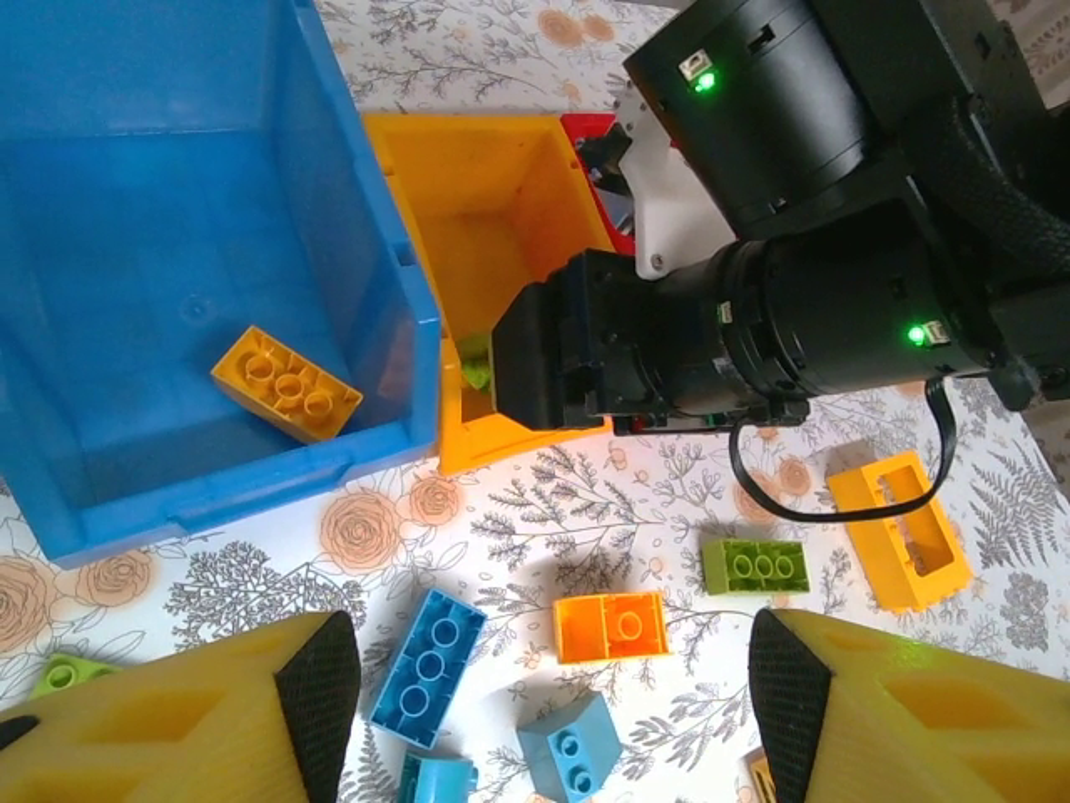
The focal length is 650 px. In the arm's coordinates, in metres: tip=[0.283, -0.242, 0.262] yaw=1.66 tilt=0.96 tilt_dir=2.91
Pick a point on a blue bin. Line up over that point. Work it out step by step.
Blue bin: pixel (134, 253)
Going straight down, the gripper lands at: (330, 685)
Gap right in the picture ≈ -0.124 m
Gap up in the picture ≈ 0.200 m
Picture right, in the arm's axes = (cos(yaw), sin(yaw)) = (cos(1.66), sin(1.66)) = (-0.089, 0.996)
Picture up, in the arm's axes = (-sin(yaw), cos(yaw)) = (-0.996, -0.089)
Move = gap right × picture right + gap up × picture up = -0.124 × (-0.089, 0.996) + 0.200 × (-0.996, -0.089) = (-0.188, -0.141) m
Goal = tip + move = (0.283, -0.242) + (-0.188, -0.141) = (0.095, -0.383) m
Distance to move = √((-0.188)² + (-0.141)²) = 0.235 m
Lined up before moving (within 0.02 m)? 0.235 ≥ 0.02, so no
